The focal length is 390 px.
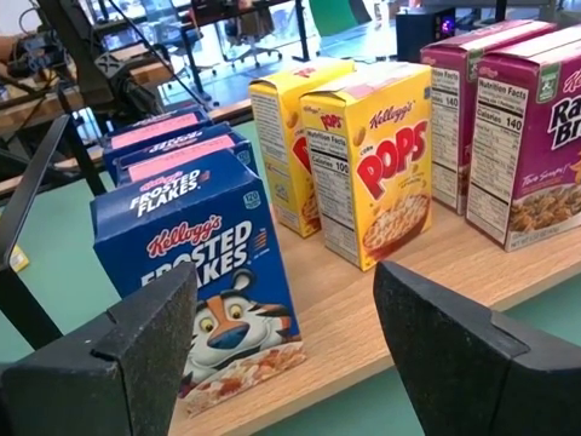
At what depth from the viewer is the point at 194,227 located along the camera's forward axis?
0.157 metres

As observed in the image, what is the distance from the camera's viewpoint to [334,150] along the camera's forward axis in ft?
0.763

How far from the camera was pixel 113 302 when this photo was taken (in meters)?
0.361

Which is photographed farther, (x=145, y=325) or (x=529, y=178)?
(x=529, y=178)

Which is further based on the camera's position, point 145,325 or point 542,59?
point 542,59

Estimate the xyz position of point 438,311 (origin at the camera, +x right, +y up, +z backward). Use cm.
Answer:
(2.8, -1.8, -7.7)

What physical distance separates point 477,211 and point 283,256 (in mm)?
141

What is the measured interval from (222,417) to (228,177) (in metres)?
0.126

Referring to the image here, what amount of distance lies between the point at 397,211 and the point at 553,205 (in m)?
0.093

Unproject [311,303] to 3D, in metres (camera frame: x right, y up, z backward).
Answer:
(0.013, -0.056, -0.258)

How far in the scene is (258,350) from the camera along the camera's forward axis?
20.3 cm

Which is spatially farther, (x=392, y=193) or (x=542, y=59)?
(x=392, y=193)

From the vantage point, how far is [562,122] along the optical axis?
22.5 centimetres

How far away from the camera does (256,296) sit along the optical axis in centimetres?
18.7

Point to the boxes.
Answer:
(200, 279)

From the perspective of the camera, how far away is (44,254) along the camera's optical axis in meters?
0.457

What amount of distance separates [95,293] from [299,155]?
25.6 centimetres

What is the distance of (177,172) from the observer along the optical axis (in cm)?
17.7
